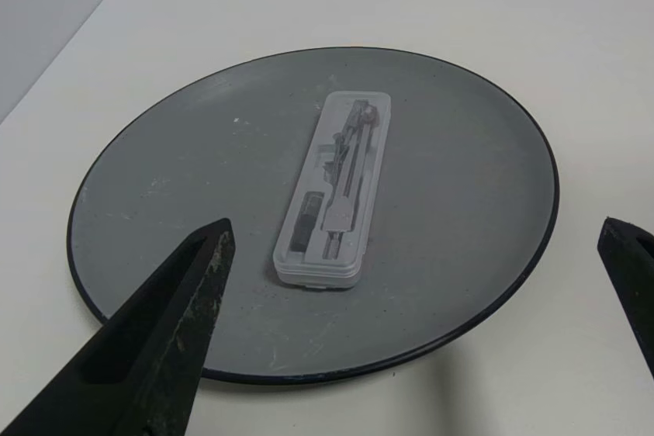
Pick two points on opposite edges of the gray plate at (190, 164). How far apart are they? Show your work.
Physical size ≈ 21.4 cm
Opposite edges: (70, 266), (555, 166)
Size in the image = sqrt((555 - 70)^2 + (266 - 166)^2) = 495 px
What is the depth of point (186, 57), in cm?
37.0
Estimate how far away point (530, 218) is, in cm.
21.4
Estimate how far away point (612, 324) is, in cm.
19.7
